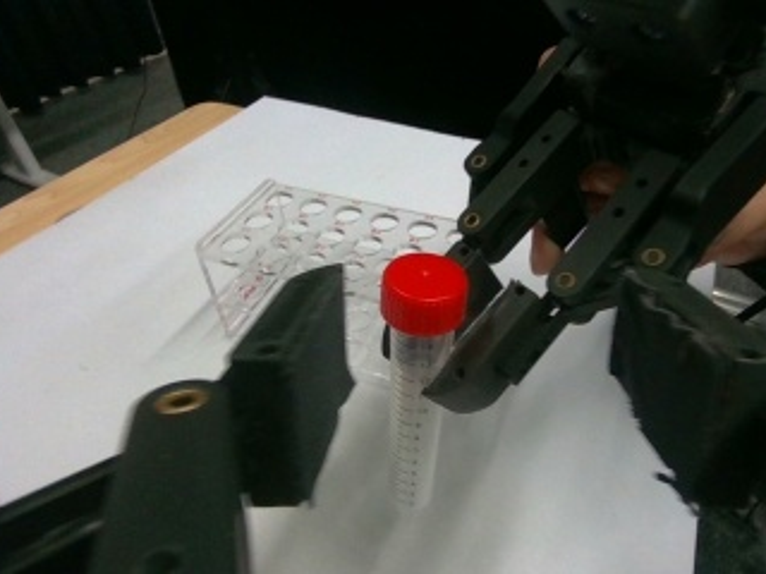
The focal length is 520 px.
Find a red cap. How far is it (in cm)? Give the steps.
Pixel: (424, 285)
Edges: (381, 295), (465, 295)
Size in the image = 465 - 381 = 84 px
Real size ≈ 2.0 cm
Depth = focal length * real size / size in the image = 520 * 2.0 / 84 = 12.4 cm
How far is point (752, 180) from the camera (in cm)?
13.6
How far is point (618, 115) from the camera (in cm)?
15.2
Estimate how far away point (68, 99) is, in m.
2.047
